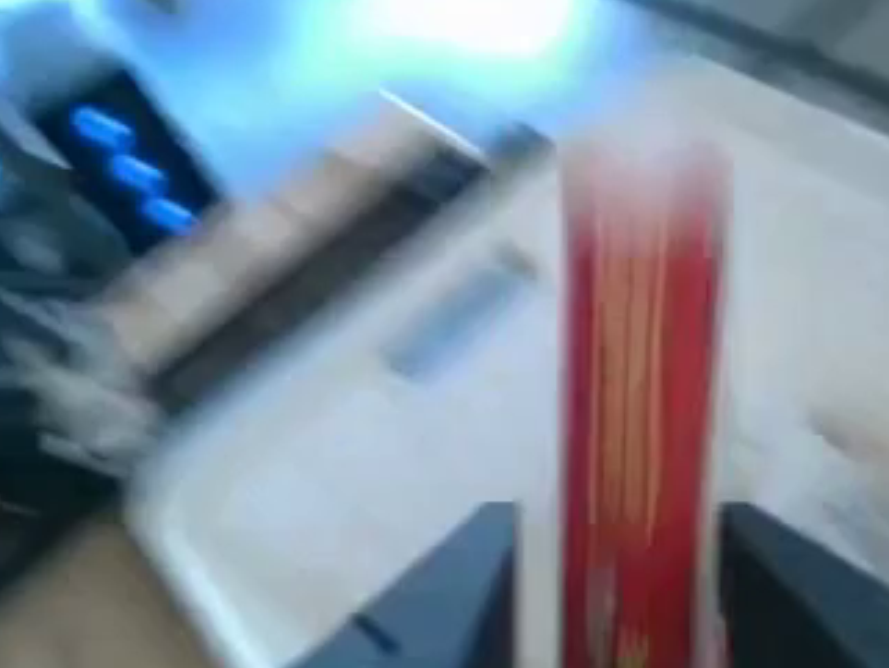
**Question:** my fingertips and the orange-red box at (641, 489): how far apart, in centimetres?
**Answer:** about 2.1 cm

